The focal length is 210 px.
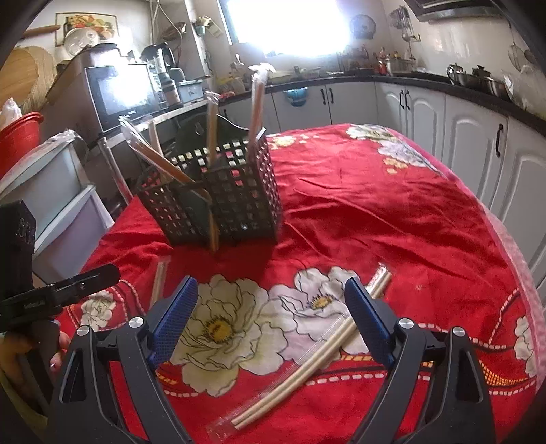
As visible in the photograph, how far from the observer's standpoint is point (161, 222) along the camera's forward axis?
0.271 m

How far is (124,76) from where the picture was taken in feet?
1.594

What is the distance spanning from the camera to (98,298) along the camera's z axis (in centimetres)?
23.5

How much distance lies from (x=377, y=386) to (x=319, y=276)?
0.396 feet

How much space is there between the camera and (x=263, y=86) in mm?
150

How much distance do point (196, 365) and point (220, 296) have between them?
0.255 ft

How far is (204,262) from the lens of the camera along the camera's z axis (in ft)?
0.819

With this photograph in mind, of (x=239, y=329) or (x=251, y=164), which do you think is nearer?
(x=239, y=329)

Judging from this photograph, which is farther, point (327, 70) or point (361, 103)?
point (327, 70)

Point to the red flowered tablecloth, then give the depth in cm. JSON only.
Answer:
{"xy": [375, 212], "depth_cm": 23.3}

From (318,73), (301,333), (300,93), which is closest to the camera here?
(301,333)

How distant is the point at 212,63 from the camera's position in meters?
1.532

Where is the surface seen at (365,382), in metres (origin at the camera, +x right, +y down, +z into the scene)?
(0.068, 0.114, 0.108)

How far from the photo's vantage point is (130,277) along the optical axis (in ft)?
0.861

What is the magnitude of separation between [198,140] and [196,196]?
85 mm

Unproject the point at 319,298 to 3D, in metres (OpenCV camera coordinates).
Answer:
(0.045, 0.068, 0.181)

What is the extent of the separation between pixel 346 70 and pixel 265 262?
204.7 cm

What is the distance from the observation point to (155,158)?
0.174 m
